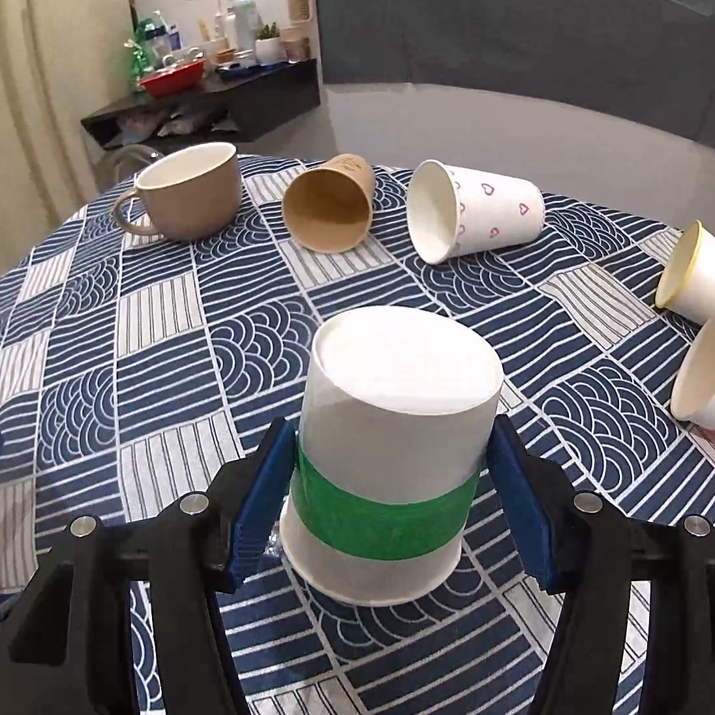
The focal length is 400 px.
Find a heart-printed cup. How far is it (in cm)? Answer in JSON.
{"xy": [475, 211], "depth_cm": 25.3}
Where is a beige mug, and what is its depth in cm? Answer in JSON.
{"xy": [188, 192], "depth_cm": 29.1}
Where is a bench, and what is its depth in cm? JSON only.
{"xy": [178, 309], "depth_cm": 27.0}
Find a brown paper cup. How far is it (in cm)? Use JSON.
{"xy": [329, 212], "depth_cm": 32.6}
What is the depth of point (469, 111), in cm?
80.7
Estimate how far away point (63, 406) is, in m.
0.205
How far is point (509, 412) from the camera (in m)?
0.206
